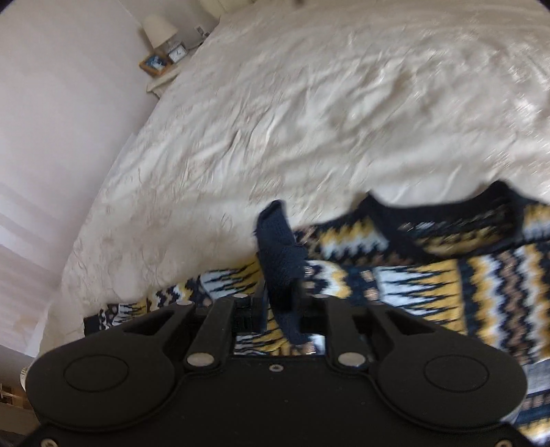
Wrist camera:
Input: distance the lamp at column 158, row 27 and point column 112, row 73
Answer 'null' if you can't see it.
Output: Roughly 17 in
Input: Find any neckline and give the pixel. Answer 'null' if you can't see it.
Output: column 447, row 220
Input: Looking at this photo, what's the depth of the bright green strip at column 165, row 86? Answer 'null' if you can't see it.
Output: null
